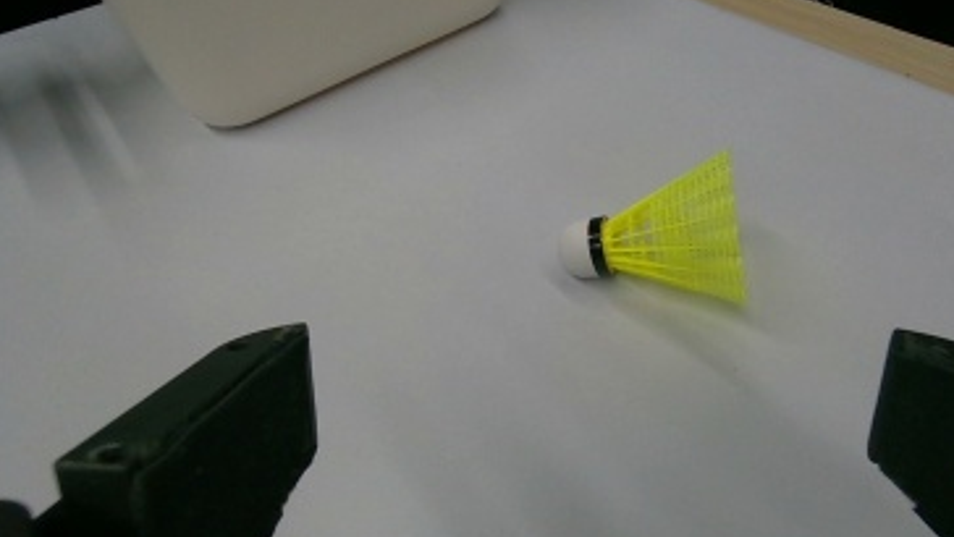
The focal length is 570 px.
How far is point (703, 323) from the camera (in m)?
0.239
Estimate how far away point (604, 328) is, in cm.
24.2
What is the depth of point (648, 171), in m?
0.306
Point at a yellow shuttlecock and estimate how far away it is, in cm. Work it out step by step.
Position in the image: (667, 242)
Opposite edges: (559, 247), (738, 227)
Apparent size = √((738 - 559)² + (247 - 227)²) = 180 px
True size ≈ 7.7 cm
Distance = focal length × true size / apparent size = 570 × 7.7 / 180 = 24.4 cm
